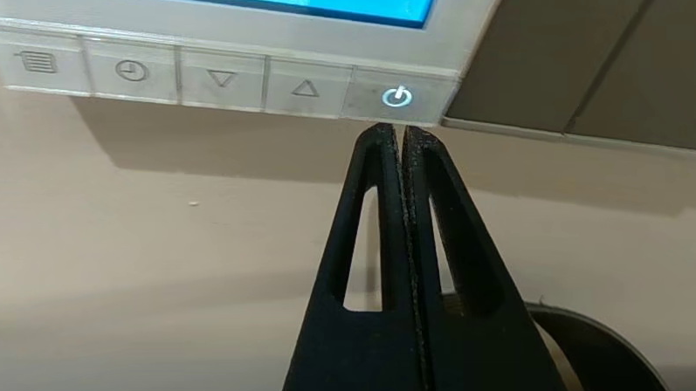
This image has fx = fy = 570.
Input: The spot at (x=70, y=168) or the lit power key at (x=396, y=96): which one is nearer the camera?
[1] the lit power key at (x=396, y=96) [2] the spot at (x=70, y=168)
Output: [1]
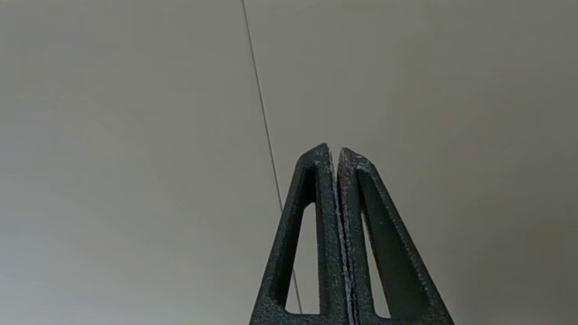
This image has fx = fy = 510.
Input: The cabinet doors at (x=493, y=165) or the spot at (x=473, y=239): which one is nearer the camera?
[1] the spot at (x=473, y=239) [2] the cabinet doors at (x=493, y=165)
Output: [2]
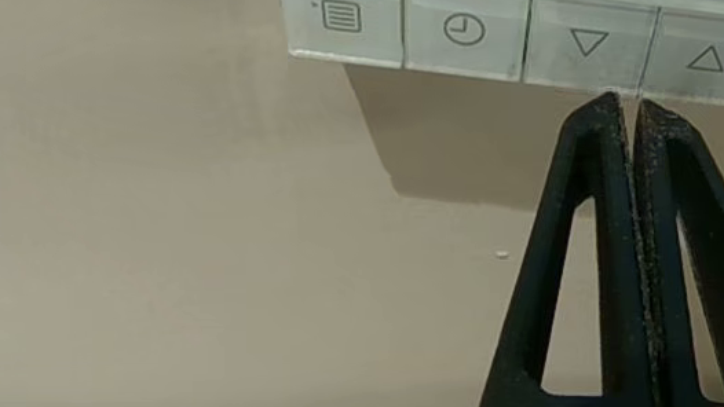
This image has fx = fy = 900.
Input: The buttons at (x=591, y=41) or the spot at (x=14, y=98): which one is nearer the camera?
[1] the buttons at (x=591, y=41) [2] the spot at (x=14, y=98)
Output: [1]
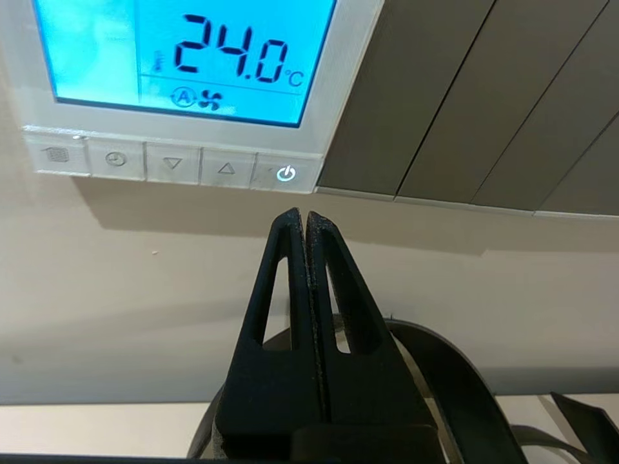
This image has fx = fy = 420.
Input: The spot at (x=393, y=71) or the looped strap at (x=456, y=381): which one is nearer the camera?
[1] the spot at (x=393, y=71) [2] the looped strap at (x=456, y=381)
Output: [1]
